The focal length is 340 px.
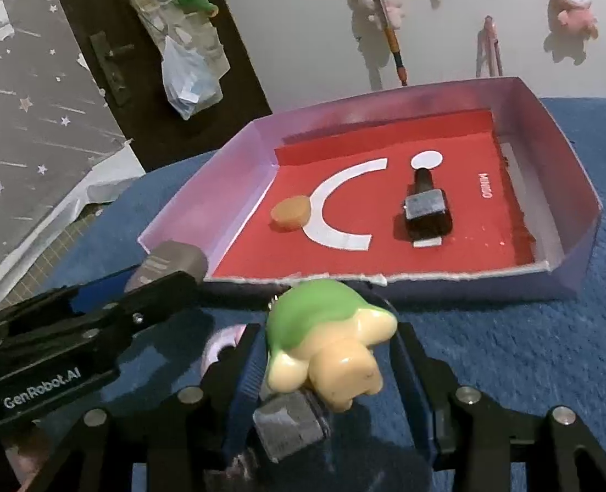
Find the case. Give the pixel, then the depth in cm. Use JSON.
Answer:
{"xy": [172, 262], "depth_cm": 17.1}

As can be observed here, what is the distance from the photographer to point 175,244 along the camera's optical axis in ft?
0.597

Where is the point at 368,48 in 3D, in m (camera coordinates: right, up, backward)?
(0.260, 0.822, -1.203)

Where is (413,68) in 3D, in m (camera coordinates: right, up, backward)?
(0.445, 0.733, -1.195)

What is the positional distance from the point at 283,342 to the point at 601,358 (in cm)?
16.6

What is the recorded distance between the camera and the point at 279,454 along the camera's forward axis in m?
0.142

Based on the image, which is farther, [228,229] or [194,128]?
[194,128]

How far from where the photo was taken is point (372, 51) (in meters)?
1.212

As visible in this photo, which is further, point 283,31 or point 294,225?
point 283,31

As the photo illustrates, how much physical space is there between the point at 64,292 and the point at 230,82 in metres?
1.373

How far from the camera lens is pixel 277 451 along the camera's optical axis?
0.143 m

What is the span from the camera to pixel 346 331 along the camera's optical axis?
0.099m

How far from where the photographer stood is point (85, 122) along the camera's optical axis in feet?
2.372

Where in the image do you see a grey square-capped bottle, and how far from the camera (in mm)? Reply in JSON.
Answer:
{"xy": [288, 421], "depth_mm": 150}

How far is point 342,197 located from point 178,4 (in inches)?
46.26

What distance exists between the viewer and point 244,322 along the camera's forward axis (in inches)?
9.65

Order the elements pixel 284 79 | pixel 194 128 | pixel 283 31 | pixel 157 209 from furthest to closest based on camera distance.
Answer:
pixel 284 79 → pixel 283 31 → pixel 194 128 → pixel 157 209

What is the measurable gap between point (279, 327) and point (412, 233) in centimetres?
16.4

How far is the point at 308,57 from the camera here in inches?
52.32
